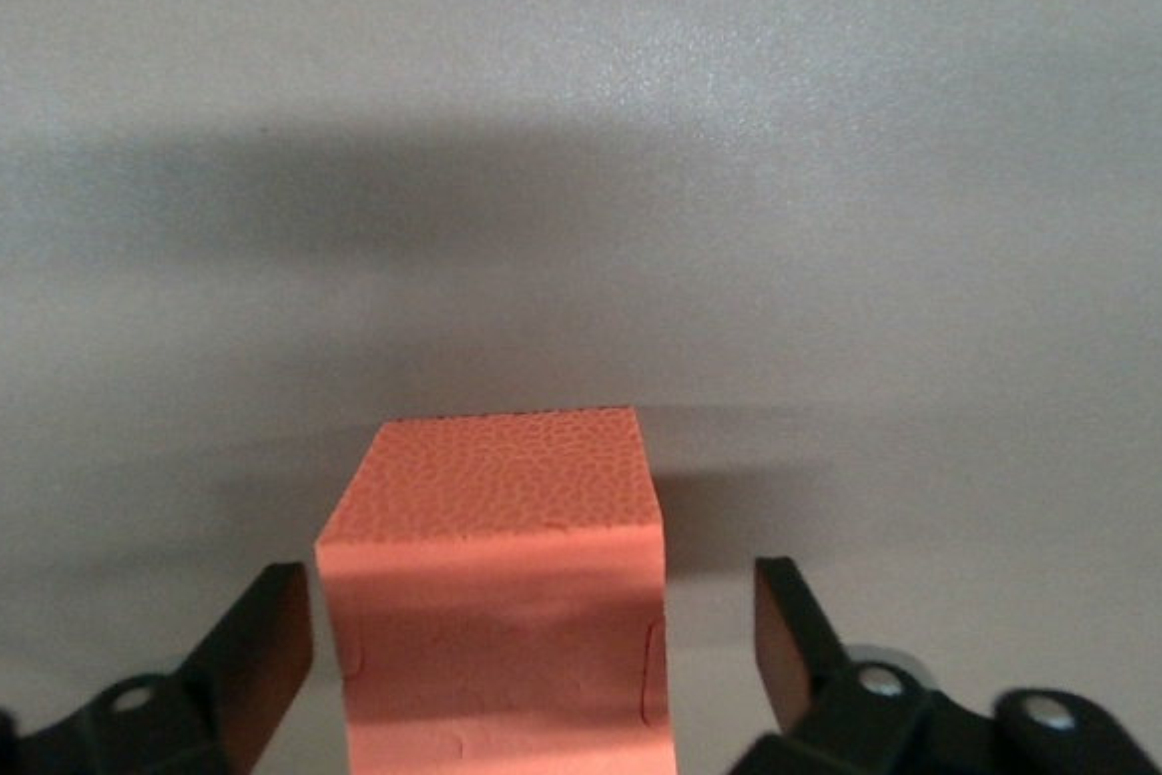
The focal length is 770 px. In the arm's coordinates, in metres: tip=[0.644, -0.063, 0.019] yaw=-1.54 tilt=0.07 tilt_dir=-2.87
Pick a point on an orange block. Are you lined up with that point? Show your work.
Orange block: at (495, 586)
Going straight down, the gripper lands at: (534, 580)
Error right in the image ≈ -0.004 m
Error up in the image ≈ 0.018 m
Image right, in the arm's axes = (cos(yaw), sin(yaw)) = (cos(-1.54), sin(-1.54)) = (0.031, -1.000)
Image up, in the arm's axes = (-sin(yaw), cos(yaw)) = (1.000, 0.031)
Move = error right * image right + error up * image up = -0.004 * (0.031, -1.000) + 0.018 * (1.000, 0.031) = (0.018, 0.005) m
Goal = tip + move = (0.644, -0.063) + (0.018, 0.005) = (0.662, -0.058) m
Distance to move = sqrt(0.018^2 + 0.005^2) = 0.019 m
Lined up (within 0.02 m)? 0.019 < 0.02, so yes
